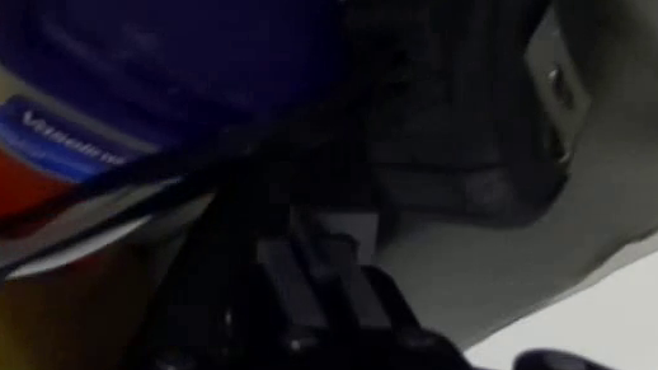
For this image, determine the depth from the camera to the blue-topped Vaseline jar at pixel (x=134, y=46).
14.3 centimetres
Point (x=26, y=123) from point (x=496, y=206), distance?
10.0 centimetres
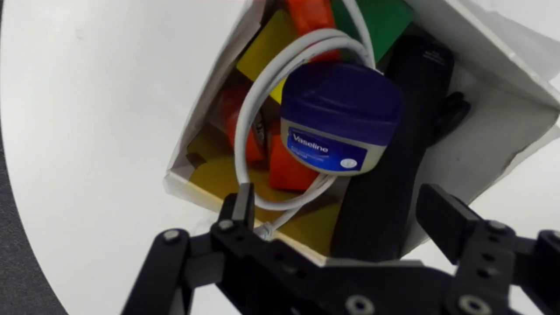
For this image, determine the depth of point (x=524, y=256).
10.6 centimetres
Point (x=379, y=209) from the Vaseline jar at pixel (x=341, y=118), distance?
8.2 centimetres
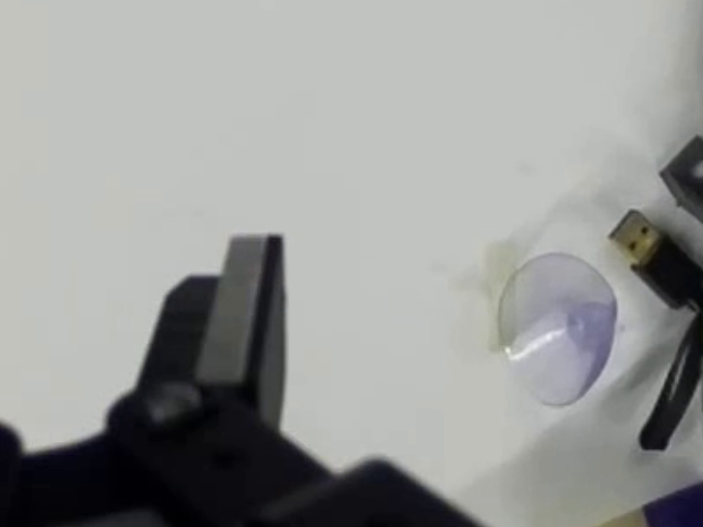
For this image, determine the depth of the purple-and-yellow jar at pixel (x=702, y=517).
37.6 centimetres
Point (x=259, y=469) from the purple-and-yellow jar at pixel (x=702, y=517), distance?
29.9 centimetres
